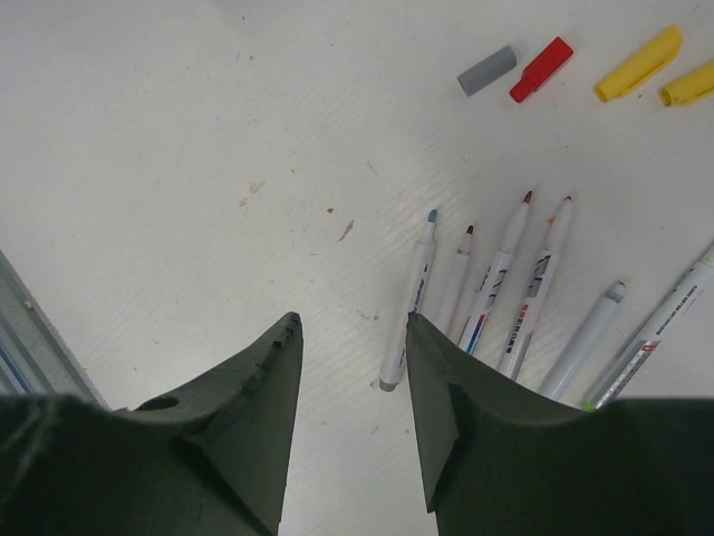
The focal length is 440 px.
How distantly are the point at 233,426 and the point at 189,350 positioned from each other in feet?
0.86

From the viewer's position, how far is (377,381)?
27.5 cm

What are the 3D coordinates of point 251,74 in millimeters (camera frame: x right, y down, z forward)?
(-69, -126, 276)

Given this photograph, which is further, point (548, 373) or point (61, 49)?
point (61, 49)

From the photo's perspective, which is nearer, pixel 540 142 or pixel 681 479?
pixel 681 479

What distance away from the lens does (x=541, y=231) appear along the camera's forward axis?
0.24 m

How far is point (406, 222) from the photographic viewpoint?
26.1 cm

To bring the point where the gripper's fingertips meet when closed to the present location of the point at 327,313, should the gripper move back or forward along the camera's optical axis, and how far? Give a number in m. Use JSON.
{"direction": "forward", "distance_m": 0.129}

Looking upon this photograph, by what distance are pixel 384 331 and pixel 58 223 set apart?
26.0 cm

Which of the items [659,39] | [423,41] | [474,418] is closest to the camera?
[474,418]

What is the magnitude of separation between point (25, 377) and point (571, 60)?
17.84 inches

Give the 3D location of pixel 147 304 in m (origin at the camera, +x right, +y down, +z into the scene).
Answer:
(-0.152, 0.024, 0.312)

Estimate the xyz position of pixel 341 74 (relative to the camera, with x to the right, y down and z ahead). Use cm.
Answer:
(-1.0, -11.9, 26.2)

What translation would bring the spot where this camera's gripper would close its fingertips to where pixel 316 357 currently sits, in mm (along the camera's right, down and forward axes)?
(-26, 39, 134)

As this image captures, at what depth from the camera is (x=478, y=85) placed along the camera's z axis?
0.795 ft

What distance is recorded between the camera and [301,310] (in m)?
0.28

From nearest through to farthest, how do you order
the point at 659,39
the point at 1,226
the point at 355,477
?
the point at 659,39 < the point at 355,477 < the point at 1,226

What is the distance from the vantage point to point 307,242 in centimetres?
27.7

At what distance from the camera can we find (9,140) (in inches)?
12.97

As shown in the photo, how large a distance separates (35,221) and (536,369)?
373mm

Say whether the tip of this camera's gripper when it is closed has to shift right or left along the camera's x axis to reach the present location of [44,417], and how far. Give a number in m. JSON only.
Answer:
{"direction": "left", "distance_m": 0.023}

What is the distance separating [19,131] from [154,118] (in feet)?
0.40

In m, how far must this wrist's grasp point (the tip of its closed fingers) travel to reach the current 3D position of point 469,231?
0.12

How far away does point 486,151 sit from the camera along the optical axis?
24.5 centimetres

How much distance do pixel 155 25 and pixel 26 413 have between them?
0.33 meters

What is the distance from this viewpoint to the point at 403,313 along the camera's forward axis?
262 millimetres

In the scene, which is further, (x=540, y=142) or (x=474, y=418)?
(x=540, y=142)
